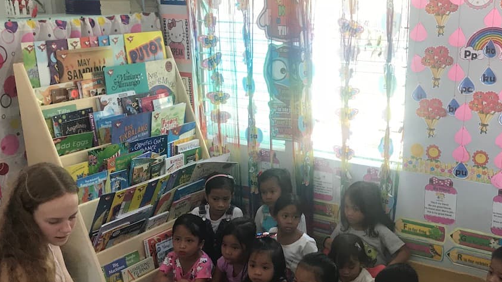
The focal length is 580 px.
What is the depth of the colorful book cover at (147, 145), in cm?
288.7
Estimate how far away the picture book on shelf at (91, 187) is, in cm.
259.8
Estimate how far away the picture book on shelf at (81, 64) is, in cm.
268.6
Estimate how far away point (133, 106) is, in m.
2.848
